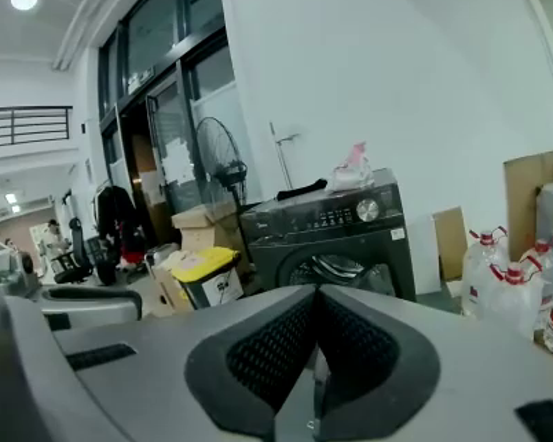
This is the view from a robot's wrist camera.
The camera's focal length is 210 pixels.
Can you see the machine?
yes

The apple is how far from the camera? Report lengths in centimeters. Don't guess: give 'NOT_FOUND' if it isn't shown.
NOT_FOUND

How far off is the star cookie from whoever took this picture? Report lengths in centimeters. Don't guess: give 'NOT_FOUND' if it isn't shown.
NOT_FOUND

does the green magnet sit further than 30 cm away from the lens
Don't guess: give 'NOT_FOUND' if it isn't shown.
NOT_FOUND

